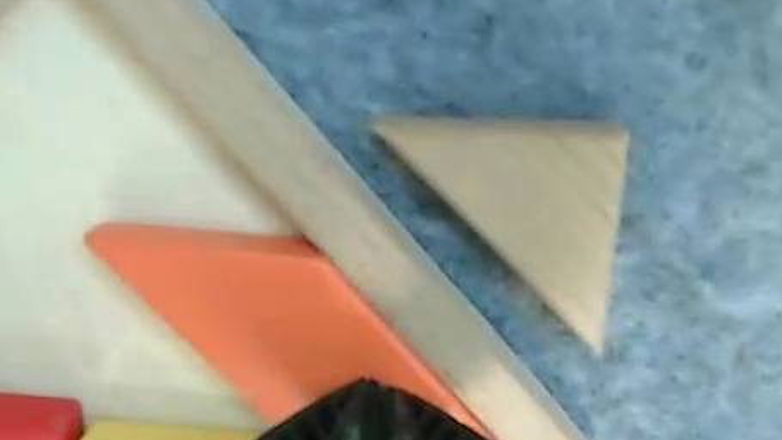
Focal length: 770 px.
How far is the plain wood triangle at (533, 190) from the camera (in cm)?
10.3
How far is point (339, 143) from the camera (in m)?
0.11
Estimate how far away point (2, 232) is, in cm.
11.7
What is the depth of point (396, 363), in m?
0.12
